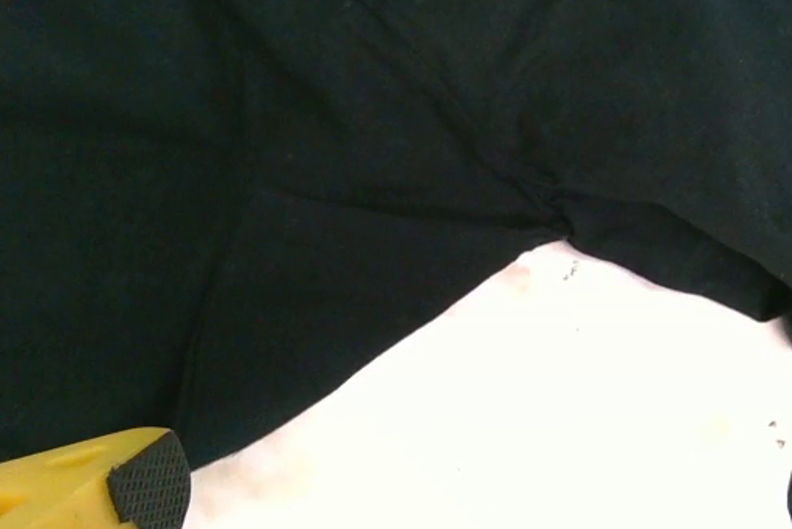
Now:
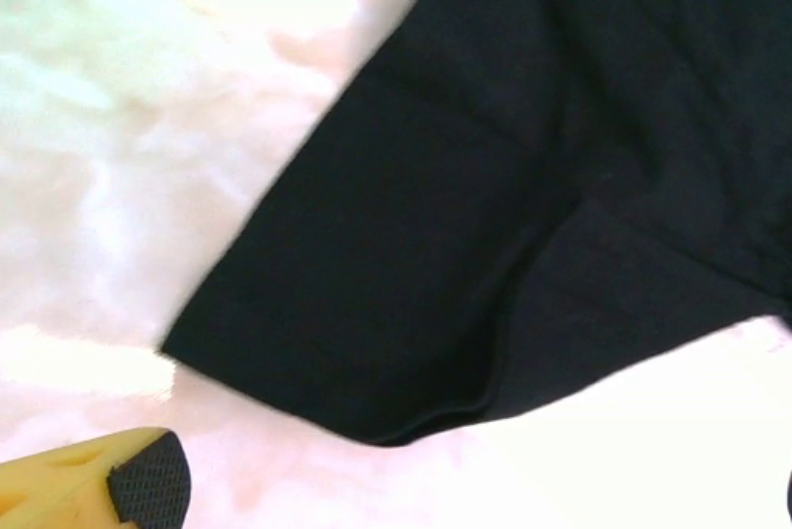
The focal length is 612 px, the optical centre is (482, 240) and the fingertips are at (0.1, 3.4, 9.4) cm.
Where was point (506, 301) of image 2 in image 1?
[196, 327]
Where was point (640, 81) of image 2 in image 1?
[306, 36]
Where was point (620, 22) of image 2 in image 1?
out of view
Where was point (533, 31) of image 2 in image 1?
[179, 11]
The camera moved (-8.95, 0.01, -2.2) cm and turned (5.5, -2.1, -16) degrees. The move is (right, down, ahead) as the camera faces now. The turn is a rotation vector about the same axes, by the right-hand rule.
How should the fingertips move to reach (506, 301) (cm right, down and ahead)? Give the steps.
Match in image 1: (196, 327)
Lens distortion: small
Corrected for the turn = (196, 327) rotated by (-5.5, 2.1, 16) degrees = (199, 306)
Disparity in x = 199 - 506 = -307 px
Pixels from centre = 199 - 482 = -283 px
Depth = (focal length × move right - pixels from centre × move ahead) / disparity = (612 × (-8.95) - (-283) × (-2.2)) / (-307) = (-5477.4 - 622.6) / (-307) = -6100 / (-307) = 19.9 cm
Right of the camera = (x - centre x) × depth / focal length = (506 - 482) × 19.9 / 612 = 0.8 cm
Down from the camera = (y - centre y) × depth / focal length = (301 - 240) × 19.9 / 612 = 2.0 cm
From the fingertips = (right, down, depth) - fingertips = (0.8, 2.0, 19.9) - (0.1, 3.4, 9.4) = (0.7, -1.4, 10.5) cm
Between the fingers? no
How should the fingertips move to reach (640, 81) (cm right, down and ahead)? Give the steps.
Match in image 1: (306, 36)
Lens distortion: small
Corrected for the turn = (306, 36) rotated by (-5.5, 2.1, 16) degrees = (387, 65)
Disparity in x = 387 - 640 = -253 px
Pixels from centre = 387 - 482 = -95 px
Depth = (focal length × move right - pixels from centre × move ahead) / disparity = (612 × (-8.95) - (-95) × (-2.2)) / (-253) = (-5477.4 - 209) / (-253) = -5686.4 / (-253) = 22.5 cm
Right of the camera = (x - centre x) × depth / focal length = (640 - 482) × 22.5 / 612 = 5.8 cm
Down from the camera = (y - centre y) × depth / focal length = (81 - 240) × 22.5 / 612 = -5.8 cm
From the fingertips = (right, down, depth) - fingertips = (5.8, -5.8, 22.5) - (0.1, 3.4, 9.4) = (5.7, -9.2, 13.1) cm
Between the fingers? no
